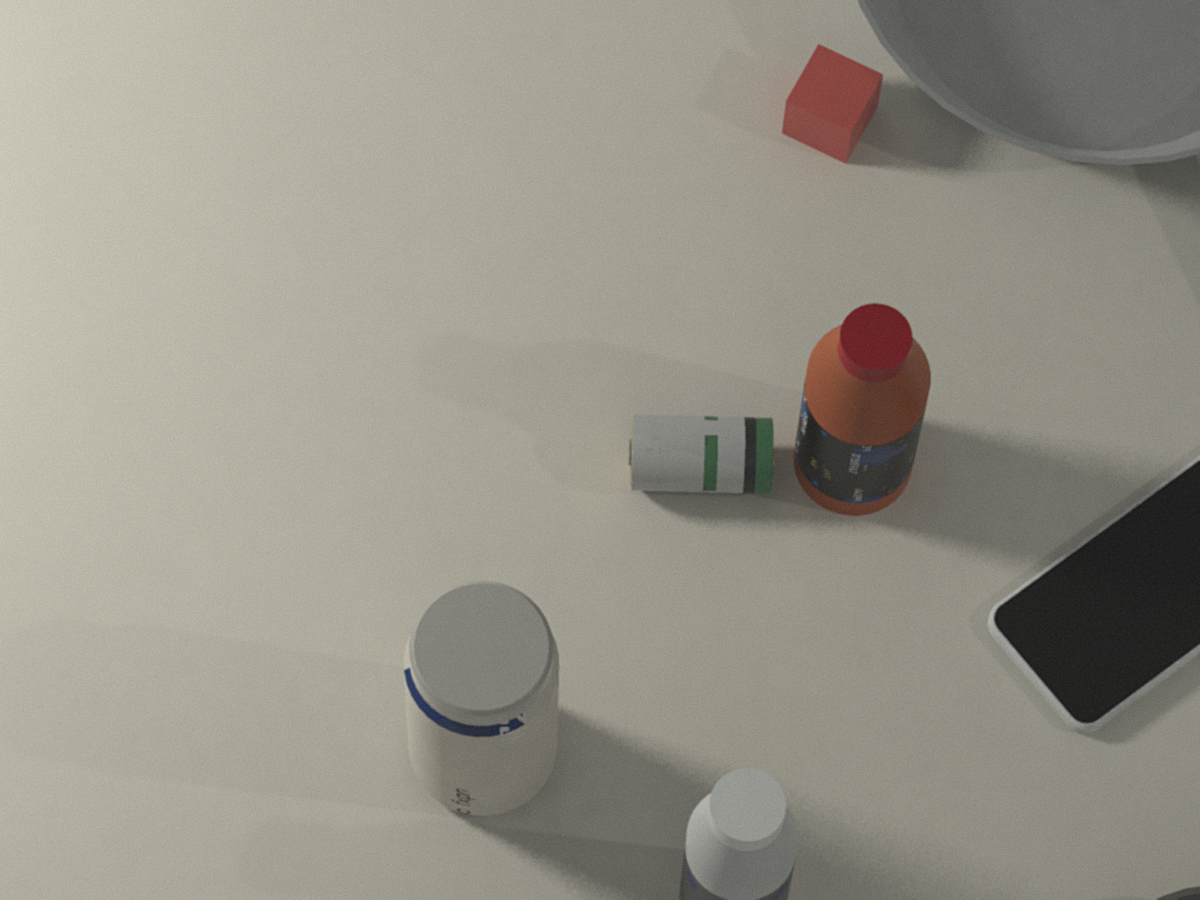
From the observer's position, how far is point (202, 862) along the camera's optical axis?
1.887 meters

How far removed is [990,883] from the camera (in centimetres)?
189.0

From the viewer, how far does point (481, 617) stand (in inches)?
70.64

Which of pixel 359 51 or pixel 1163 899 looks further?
pixel 359 51

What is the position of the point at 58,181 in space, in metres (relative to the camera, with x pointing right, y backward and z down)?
(-0.242, -2.007, -0.120)

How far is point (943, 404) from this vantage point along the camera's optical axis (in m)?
1.973

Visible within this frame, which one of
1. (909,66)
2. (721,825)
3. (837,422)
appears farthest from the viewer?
(909,66)

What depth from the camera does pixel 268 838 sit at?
1891 mm

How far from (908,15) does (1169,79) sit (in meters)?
0.122

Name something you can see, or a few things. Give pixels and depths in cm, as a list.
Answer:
- battery (701,454): 192.8 cm

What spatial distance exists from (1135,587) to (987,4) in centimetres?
29.0

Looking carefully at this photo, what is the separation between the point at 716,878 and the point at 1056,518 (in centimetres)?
26.8

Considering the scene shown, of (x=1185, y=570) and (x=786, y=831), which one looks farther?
(x=1185, y=570)

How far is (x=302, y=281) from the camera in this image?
1.990 meters

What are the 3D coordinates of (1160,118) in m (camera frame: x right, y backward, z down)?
(0.253, -2.025, -0.150)

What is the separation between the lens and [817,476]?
6.327 feet

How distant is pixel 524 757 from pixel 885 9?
40.6 centimetres

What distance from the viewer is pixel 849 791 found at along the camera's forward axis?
1.904m
